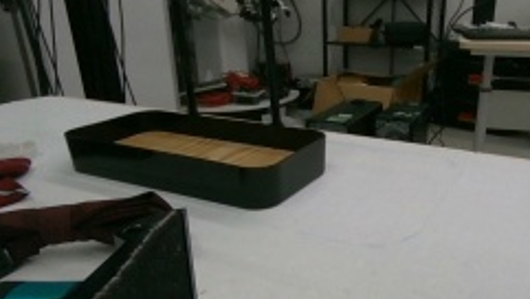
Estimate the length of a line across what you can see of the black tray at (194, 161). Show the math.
True size ~ 19.9 cm
Edge pixels: (68, 142), (318, 174)
Size in pixels = sqrt((318 - 68)**2 + (174 - 142)**2) = 252 px
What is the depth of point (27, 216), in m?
0.246
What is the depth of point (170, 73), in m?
2.268
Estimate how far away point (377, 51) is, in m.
3.240
